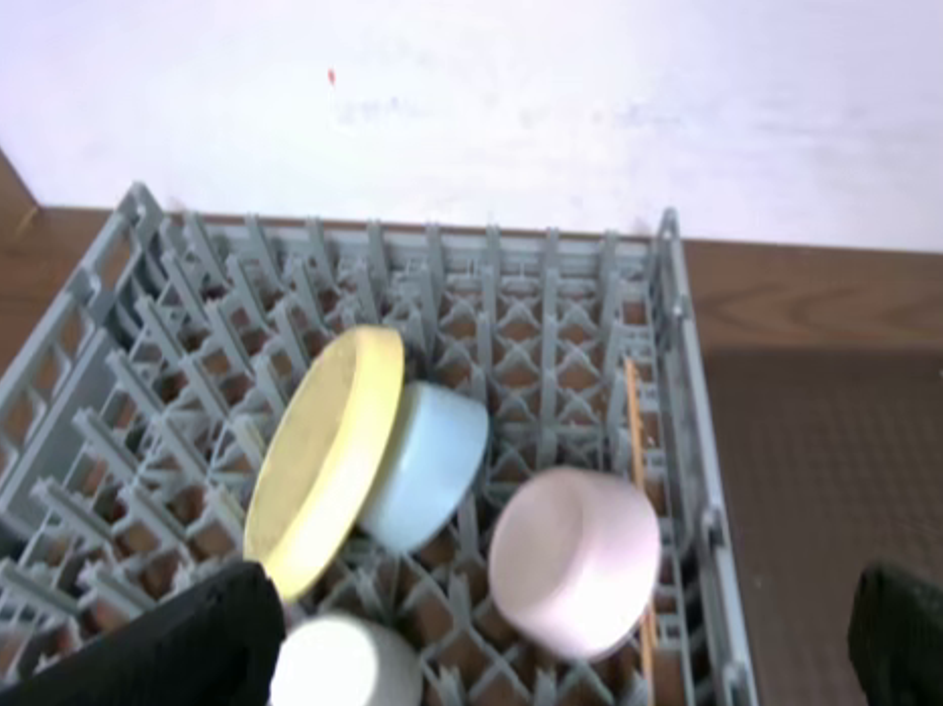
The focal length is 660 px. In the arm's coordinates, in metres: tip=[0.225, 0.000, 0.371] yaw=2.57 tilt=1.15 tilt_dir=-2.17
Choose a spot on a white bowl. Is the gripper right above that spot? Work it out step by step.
White bowl: at (575, 555)
Spot straight below the gripper: below the image
Gap right in the image: about 0.031 m
Gap up in the image: about 0.121 m
Image right, in the arm's axes = (cos(yaw), sin(yaw)) = (cos(2.57), sin(2.57)) = (-0.841, 0.541)
Image up, in the arm's axes = (-sin(yaw), cos(yaw)) = (-0.541, -0.841)
Move = gap right * image right + gap up * image up = 0.031 * (-0.841, 0.541) + 0.121 * (-0.541, -0.841) = (-0.092, -0.085) m
Target = tip + move = (0.225, 0.000) + (-0.092, -0.085) = (0.133, -0.085) m
Distance to move = sqrt((-0.092)^2 + (-0.085)^2) = 0.125 m
Lined up (within 0.02 m)? 0.125 >= 0.02, so no
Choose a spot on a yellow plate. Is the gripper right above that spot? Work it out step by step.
Yellow plate: at (336, 423)
Spot straight below the gripper: below the image
Gap right in the image: about -0.110 m
Gap up in the image: about 0.181 m
Image right, in the arm's axes = (cos(yaw), sin(yaw)) = (cos(2.57), sin(2.57)) = (-0.841, 0.541)
Image up, in the arm's axes = (-sin(yaw), cos(yaw)) = (-0.541, -0.841)
Move = gap right * image right + gap up * image up = -0.110 * (-0.841, 0.541) + 0.181 * (-0.541, -0.841) = (-0.005, -0.212) m
Target = tip + move = (0.225, 0.000) + (-0.005, -0.212) = (0.220, -0.212) m
Distance to move = sqrt((-0.005)^2 + (-0.212)^2) = 0.212 m
Lined up (within 0.02 m)? 0.212 >= 0.02, so no
